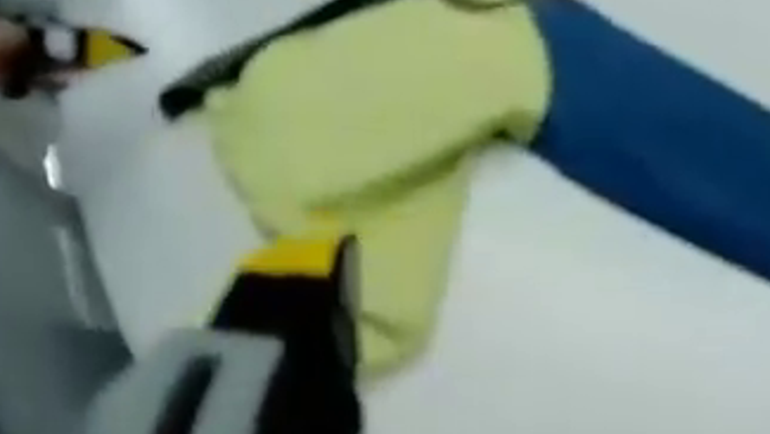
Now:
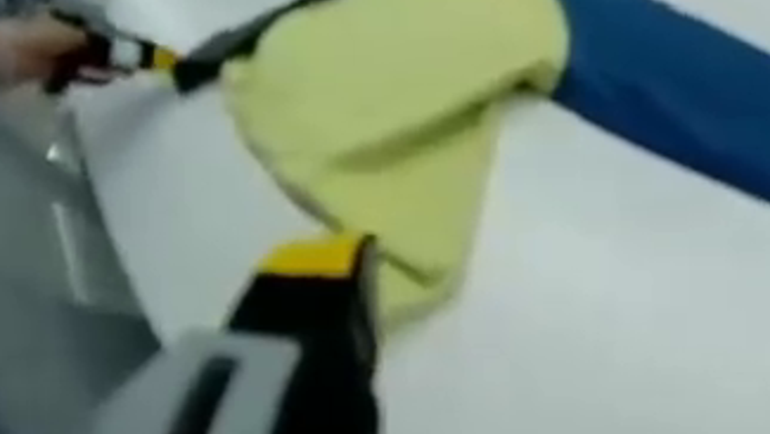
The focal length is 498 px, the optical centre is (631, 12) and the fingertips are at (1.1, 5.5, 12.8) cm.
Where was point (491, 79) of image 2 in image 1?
[470, 123]
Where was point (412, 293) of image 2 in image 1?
[385, 349]
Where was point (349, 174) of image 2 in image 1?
[326, 220]
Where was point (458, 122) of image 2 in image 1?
[433, 170]
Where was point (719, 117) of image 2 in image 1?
[700, 174]
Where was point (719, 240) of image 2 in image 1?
[694, 307]
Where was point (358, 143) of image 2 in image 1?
[335, 187]
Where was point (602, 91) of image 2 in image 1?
[581, 142]
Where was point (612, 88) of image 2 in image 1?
[591, 140]
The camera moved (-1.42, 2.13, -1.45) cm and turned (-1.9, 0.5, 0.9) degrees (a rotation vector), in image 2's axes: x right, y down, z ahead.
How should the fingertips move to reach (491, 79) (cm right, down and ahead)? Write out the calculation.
In image 1: (470, 123)
Lens distortion: too large to triangulate
Depth ≈ 32.3 cm
Right of the camera ≈ -9.4 cm
Down from the camera ≈ 4.5 cm
From the fingertips = (right, down, depth) - fingertips = (-9.4, 4.5, 32.3) - (1.1, 5.5, 12.8) = (-10.5, -1.0, 19.5) cm
Between the fingers? no
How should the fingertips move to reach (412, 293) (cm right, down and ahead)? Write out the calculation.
In image 1: (385, 349)
Lens distortion: too large to triangulate
Depth ≈ 20.2 cm
Right of the camera ≈ -10.9 cm
Down from the camera ≈ 14.0 cm
From the fingertips = (right, down, depth) - fingertips = (-10.9, 14.0, 20.2) - (1.1, 5.5, 12.8) = (-12.0, 8.5, 7.4) cm
Between the fingers? no
